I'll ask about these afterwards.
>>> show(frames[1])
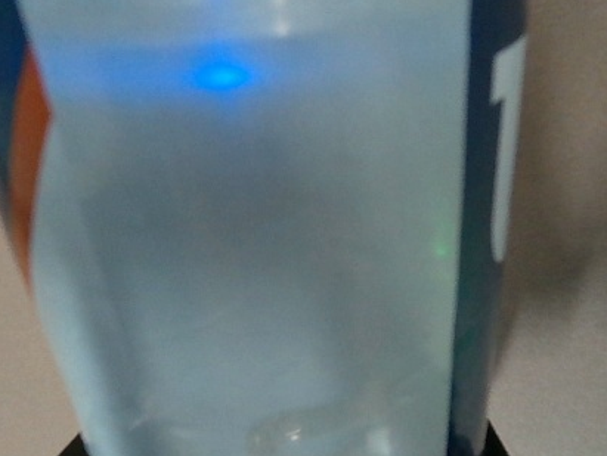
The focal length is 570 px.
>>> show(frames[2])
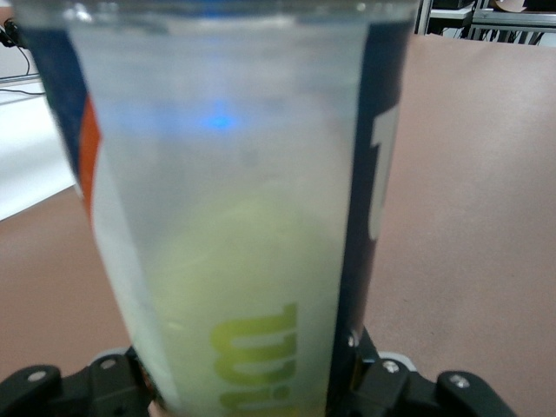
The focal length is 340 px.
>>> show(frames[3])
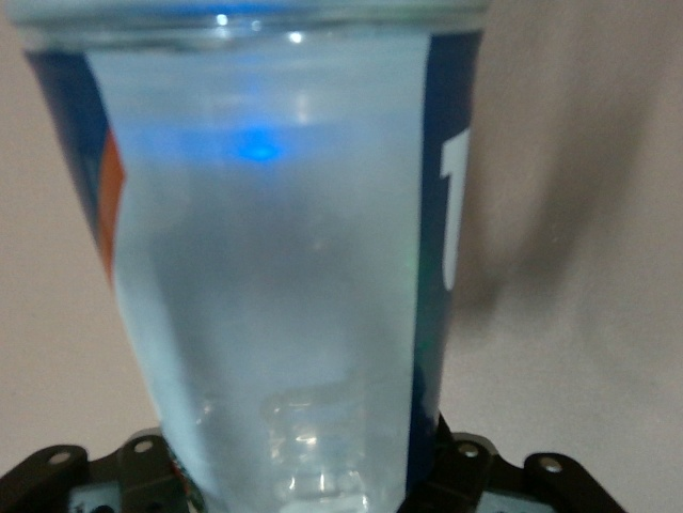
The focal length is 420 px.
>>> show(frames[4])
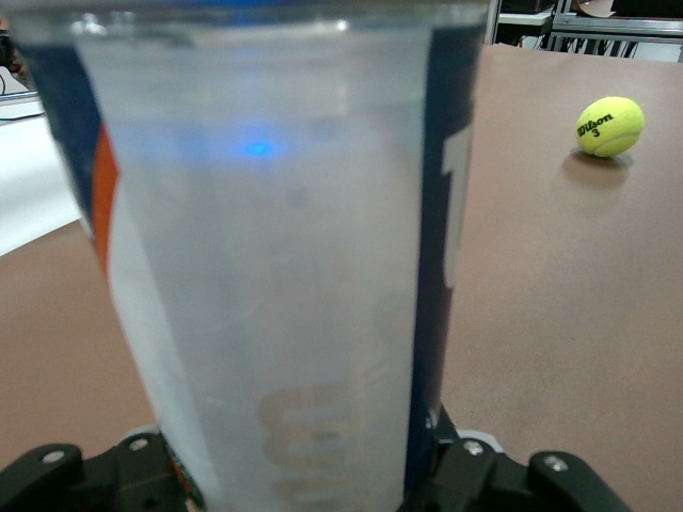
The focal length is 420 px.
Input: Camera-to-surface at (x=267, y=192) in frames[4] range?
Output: 6.6 cm
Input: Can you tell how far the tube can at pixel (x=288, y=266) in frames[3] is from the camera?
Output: 10.8 cm
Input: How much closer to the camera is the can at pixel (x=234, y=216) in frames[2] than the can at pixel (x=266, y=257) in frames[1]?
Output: 4.3 cm
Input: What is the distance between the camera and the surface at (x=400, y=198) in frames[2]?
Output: 36.8 cm
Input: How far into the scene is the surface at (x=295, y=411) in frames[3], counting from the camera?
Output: 10.4 cm
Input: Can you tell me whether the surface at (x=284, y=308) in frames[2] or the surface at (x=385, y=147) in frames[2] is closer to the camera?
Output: the surface at (x=284, y=308) in frames[2]
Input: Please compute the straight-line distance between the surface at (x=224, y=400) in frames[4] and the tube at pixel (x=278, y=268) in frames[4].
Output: 3.3 cm
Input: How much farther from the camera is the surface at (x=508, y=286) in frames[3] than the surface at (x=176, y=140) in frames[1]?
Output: 3.3 cm
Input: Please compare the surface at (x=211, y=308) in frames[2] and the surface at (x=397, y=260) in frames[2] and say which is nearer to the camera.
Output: the surface at (x=211, y=308) in frames[2]
